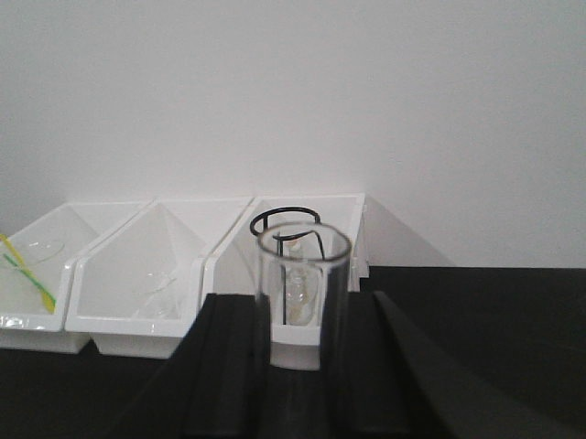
Q1. I'm trying to tell which is farther from the camera, pixel (177, 289) or pixel (345, 413).
A1. pixel (177, 289)

Q2. depth check: pixel (442, 230) vs pixel (205, 406), which is farther
A2. pixel (442, 230)

Q3. So how far is pixel (205, 406) from pixel (177, 289) (millimetres)? Digits only.
A3. 574

Q4. Quick one: depth of pixel (422, 54) (millimetres)? Digits only.
A4. 529

Q5. Looking at this photo, what's the depth of pixel (313, 25) (millimetres)? Digits only.
A5. 541

Q6. is pixel (134, 387) further away than 210 millimetres from cam
Write 1 for yes and 0 for no.
A6. 1

